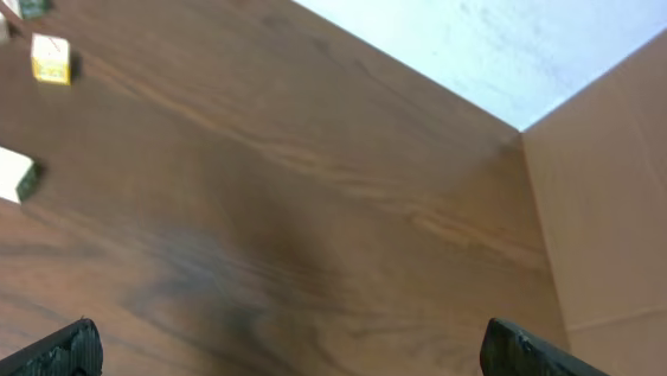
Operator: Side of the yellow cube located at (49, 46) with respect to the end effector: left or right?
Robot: Easy: left.
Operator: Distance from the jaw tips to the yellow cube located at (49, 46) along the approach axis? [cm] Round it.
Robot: Close to 33 centimeters.
